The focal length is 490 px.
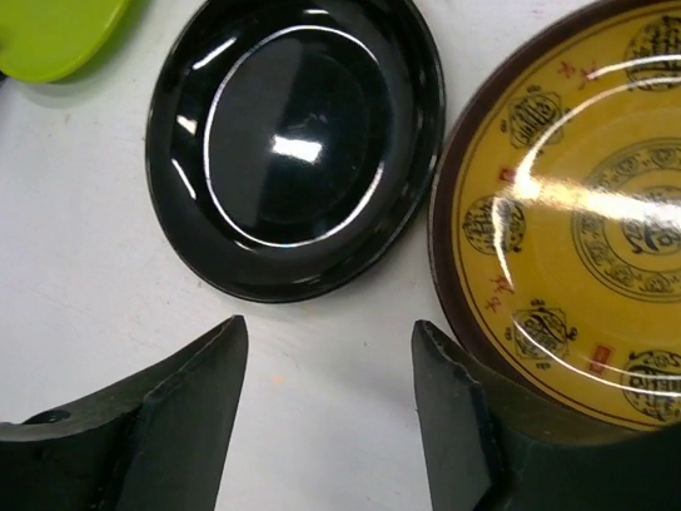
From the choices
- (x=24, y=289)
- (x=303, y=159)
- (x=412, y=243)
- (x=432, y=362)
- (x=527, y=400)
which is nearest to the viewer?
(x=527, y=400)

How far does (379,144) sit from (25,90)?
0.257 metres

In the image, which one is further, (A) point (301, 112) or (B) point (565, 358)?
(A) point (301, 112)

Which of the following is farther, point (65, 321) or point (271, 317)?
point (65, 321)

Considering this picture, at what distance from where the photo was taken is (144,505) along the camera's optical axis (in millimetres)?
74

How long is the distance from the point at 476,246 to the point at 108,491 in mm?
150

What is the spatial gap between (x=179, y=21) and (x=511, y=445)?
0.274 m

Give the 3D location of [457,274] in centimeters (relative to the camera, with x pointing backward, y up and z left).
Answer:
(-18.2, -0.7, -4.4)

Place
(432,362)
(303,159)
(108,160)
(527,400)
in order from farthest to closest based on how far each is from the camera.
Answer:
(108,160)
(303,159)
(432,362)
(527,400)

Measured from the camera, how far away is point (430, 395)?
12.2 cm

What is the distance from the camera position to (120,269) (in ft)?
0.911

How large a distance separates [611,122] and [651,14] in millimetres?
34

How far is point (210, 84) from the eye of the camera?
24.2 centimetres

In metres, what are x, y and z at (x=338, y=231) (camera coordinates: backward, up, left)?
(-0.208, 0.010, 0.001)

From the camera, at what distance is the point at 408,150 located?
0.189 metres

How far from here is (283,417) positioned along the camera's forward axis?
226 millimetres

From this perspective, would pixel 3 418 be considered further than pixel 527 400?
Yes

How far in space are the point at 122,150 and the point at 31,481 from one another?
0.263 meters

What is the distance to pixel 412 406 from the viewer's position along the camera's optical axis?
199mm

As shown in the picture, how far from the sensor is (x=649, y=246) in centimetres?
16.2

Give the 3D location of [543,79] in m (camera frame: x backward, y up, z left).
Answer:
(-0.174, 0.062, -0.072)

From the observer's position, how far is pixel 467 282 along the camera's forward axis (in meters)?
0.182

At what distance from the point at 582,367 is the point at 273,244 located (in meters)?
0.135
